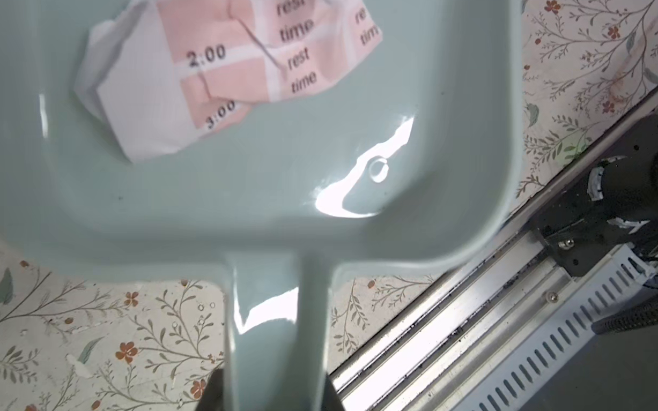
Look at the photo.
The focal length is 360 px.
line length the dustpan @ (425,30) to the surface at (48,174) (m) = 0.10
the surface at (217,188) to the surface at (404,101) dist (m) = 0.06
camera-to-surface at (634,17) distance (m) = 0.50
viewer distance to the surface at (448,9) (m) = 0.10
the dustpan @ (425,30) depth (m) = 0.10
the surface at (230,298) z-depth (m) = 0.07
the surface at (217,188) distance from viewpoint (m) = 0.09
